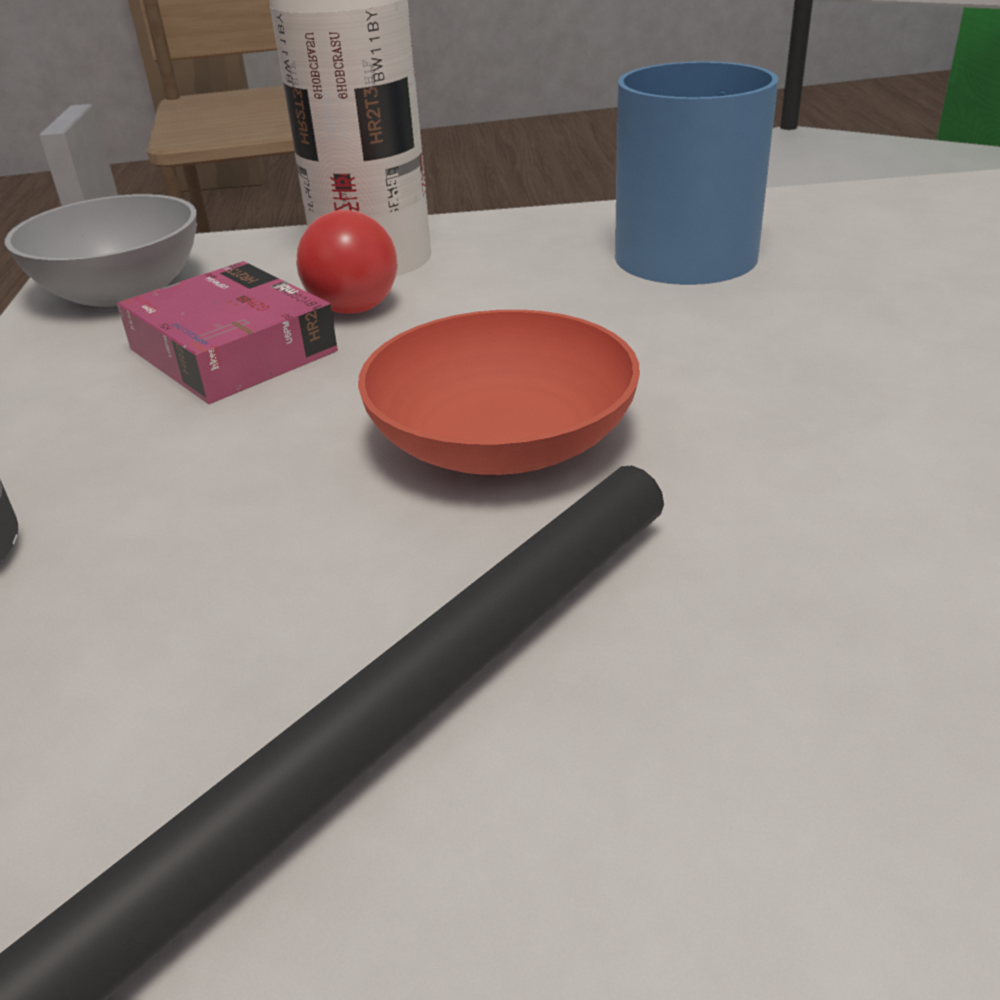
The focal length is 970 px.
(1) Roughly how long would you say the mug is?
Solution: Around 136 millimetres.
(2) I'd like to know the width of the mug.
Solution: Around 85 millimetres.
(3) Between the mug @ <692, 170> and the box @ <228, 329>, what's the distance?
Solution: Around 263 millimetres.
(4) Need depth of the box from the camera.
Solution: Around 484 millimetres.
